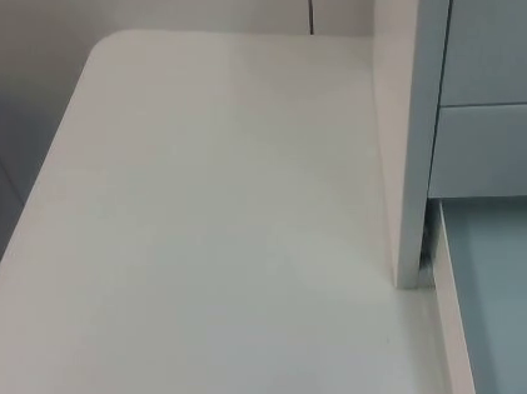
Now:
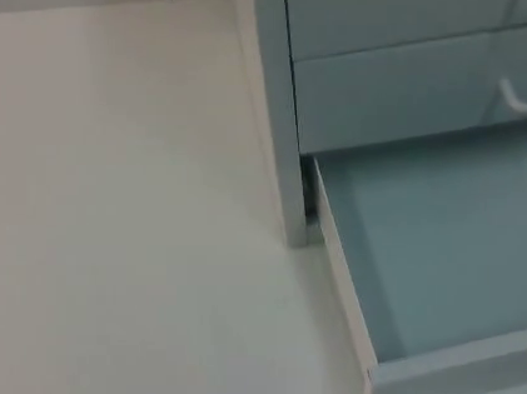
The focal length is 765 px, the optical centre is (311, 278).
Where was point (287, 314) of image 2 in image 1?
[387, 352]
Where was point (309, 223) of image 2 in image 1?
[422, 267]
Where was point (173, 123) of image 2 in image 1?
[299, 152]
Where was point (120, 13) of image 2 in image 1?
[263, 42]
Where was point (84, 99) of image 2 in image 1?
[219, 119]
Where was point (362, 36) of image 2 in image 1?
[511, 92]
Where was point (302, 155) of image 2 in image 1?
[429, 199]
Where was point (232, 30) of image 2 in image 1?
[367, 71]
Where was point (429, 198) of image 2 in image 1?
out of view
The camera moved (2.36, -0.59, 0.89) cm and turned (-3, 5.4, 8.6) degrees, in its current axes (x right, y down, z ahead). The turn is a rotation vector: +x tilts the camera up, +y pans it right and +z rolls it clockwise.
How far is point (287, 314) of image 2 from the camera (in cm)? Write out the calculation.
Match in image 1: (387, 352)
Lens distortion: small
With the camera's turn undone = (387, 352) rotated by (3, -5.4, -8.6) degrees = (322, 305)
Disparity in x = 322 - 287 = 35 px
Pixels from centre = 322 - 311 = 11 px
Depth = (focal length * move right - pixels from centre * move ahead) / disparity = (765 * 2.36 - 11 * 0.89) / 35 = (1805.4 - 9.79) / 35 = 1795.61 / 35 = 51.3 cm
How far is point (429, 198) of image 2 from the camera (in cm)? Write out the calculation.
Match in image 1: out of view, so can't triangulate
Depth: about 55.4 cm
